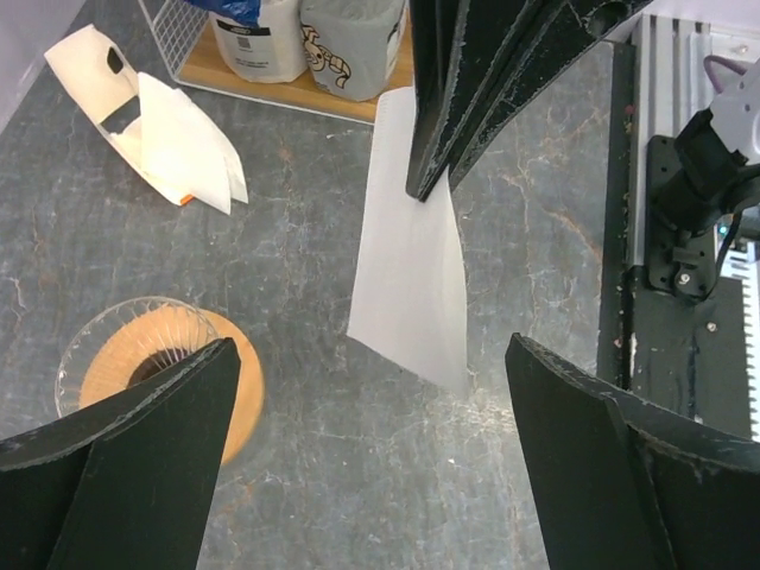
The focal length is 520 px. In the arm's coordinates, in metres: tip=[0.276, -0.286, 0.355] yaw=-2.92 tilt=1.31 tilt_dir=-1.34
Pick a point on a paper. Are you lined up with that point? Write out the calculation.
Paper: pixel (406, 308)
Spot straight below the gripper: (385, 464)
Error right in the image ≈ 0.011 m
Error up in the image ≈ 0.019 m
Image right, in the arm's axes = (cos(yaw), sin(yaw)) = (cos(-2.92), sin(-2.92)) = (-0.976, -0.220)
Image up, in the arm's axes = (-sin(yaw), cos(yaw)) = (0.220, -0.976)
Move = error right · image right + error up · image up = 0.011 · (-0.976, -0.220) + 0.019 · (0.220, -0.976) = (-0.007, -0.021) m
Target = tip + move = (0.276, -0.286) + (-0.007, -0.021) = (0.269, -0.307) m
Distance to move = √((-0.007)² + (-0.021)²) = 0.022 m
Lined up (within 0.02 m)? 0.022 ≥ 0.02, so no
